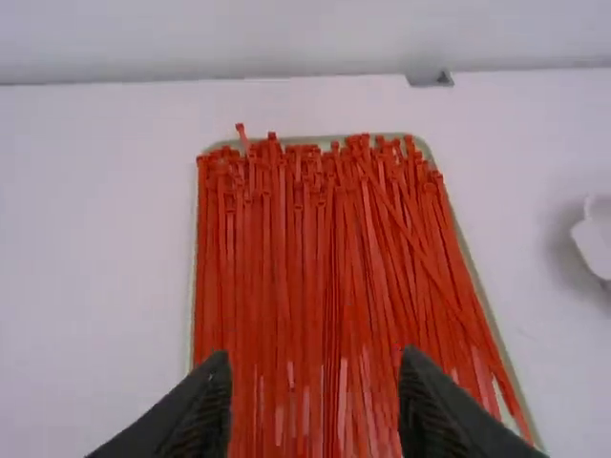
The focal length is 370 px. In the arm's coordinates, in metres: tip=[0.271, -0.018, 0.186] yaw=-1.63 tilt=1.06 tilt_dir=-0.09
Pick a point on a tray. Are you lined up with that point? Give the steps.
Tray: pixel (474, 277)
Going straight down, the gripper lands at: (304, 444)
Offset right in the picture ≈ 0.160 m
Offset up in the picture ≈ 0.138 m
Picture right, in the arm's axes = (cos(yaw), sin(yaw)) = (cos(-1.63), sin(-1.63)) = (-0.059, -0.998)
Picture up, in the arm's axes = (-sin(yaw), cos(yaw)) = (0.998, -0.059)
Move = offset right × picture right + offset up × picture up = 0.160 × (-0.059, -0.998) + 0.138 × (0.998, -0.059) = (0.128, -0.168) m
New position = tip + move = (0.271, -0.018) + (0.128, -0.168) = (0.399, -0.186) m
Length of the move = √(0.128² + (-0.168)²) = 0.211 m
Lined up (within 0.02 m)? 0.211 ≥ 0.02, so no
